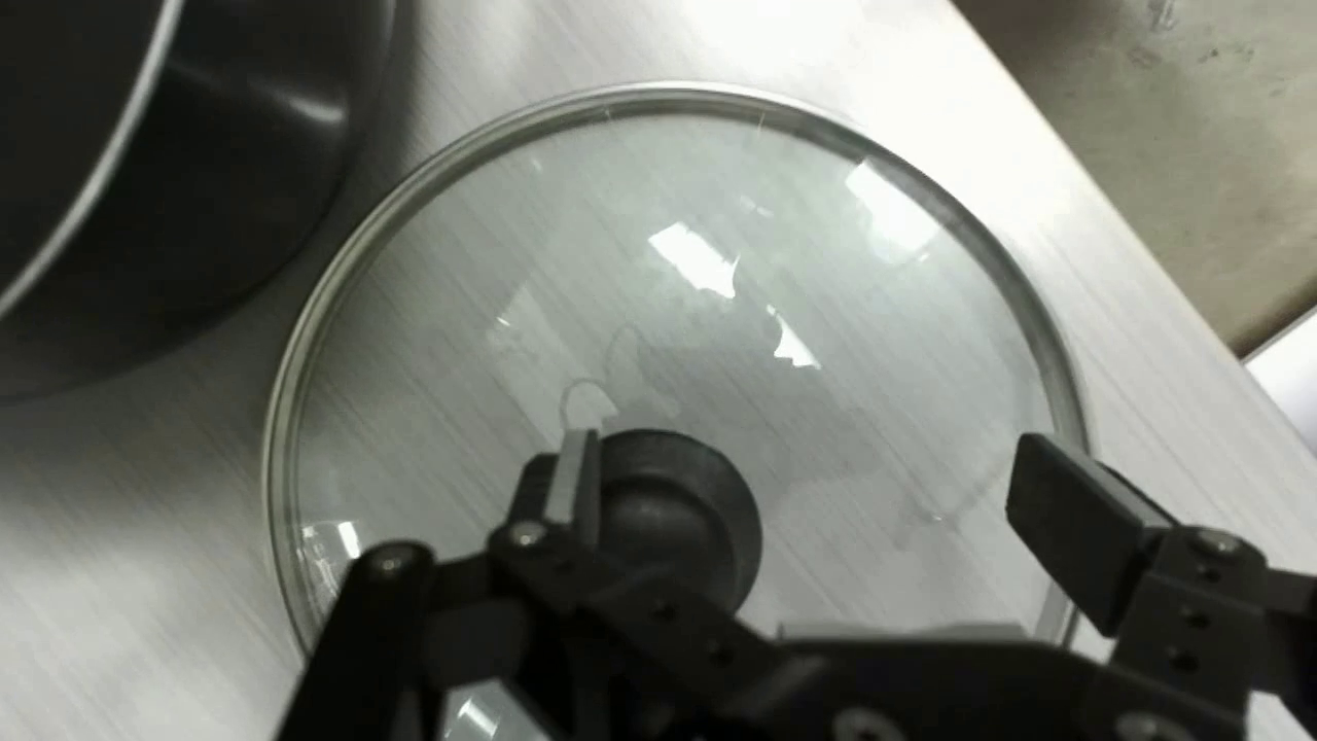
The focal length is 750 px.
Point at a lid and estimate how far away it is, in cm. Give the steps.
Position in the image: (665, 260)
Opposite edges: (283, 366), (1068, 360)
Size in the image = sqrt((1068 - 283)**2 + (366 - 360)**2) = 785 px
Real size ~ 23.7 cm
Depth = focal length * real size / size in the image = 750 * 23.7 / 785 = 22.6 cm
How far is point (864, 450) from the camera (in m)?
0.225
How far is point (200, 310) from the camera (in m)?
0.185
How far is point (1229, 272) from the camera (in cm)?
102.9
